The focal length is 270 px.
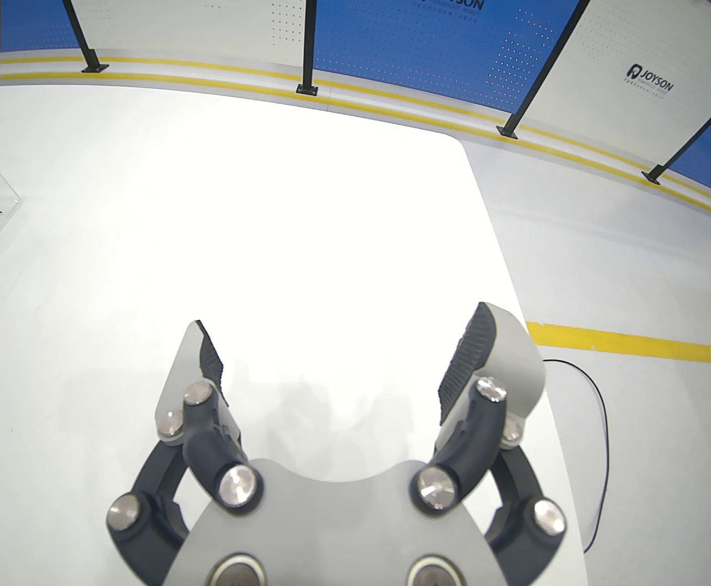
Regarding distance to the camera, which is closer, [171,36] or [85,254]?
[85,254]

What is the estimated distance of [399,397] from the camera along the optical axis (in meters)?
0.192

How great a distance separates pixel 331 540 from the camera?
50 millimetres

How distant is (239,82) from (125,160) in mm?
1537

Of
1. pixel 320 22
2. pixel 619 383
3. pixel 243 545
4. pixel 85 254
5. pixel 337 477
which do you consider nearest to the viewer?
pixel 243 545

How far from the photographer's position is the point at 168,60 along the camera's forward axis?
4.738 feet

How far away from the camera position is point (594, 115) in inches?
70.99

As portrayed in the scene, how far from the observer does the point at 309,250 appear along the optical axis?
256 millimetres

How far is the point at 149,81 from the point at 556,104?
104.25 inches

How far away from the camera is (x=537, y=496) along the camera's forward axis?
0.065 metres

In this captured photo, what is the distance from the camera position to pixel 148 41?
1344 mm

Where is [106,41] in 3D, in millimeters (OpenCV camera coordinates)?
(-1362, -1394, 1329)

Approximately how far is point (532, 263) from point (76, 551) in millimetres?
1560

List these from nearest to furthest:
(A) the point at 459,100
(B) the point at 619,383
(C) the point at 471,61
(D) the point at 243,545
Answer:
(D) the point at 243,545 < (B) the point at 619,383 < (C) the point at 471,61 < (A) the point at 459,100

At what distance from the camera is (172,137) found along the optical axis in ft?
1.074

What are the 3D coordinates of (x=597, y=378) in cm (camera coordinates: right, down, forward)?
(96.6, 35.1, 98.3)

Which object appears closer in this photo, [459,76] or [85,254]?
[85,254]

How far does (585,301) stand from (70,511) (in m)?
1.621

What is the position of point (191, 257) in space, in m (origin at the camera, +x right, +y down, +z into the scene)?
(-0.138, -0.026, 0.234)

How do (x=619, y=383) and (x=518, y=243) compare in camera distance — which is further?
(x=518, y=243)

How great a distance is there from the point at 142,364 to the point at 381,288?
188mm

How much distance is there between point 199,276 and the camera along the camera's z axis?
0.225m

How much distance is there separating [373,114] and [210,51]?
0.970 metres
